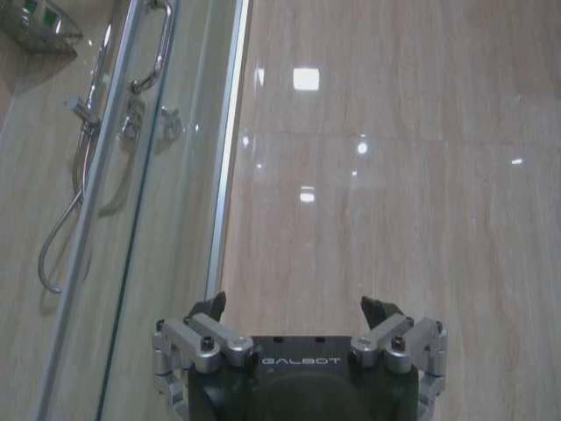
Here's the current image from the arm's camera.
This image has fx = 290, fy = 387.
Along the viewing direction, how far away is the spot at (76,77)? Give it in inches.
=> 33.2 inches
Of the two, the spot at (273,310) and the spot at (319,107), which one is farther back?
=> the spot at (319,107)
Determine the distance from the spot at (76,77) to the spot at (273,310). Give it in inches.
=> 30.5 inches
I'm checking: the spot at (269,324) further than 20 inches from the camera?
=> yes
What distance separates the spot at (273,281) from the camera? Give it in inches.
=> 28.3 inches
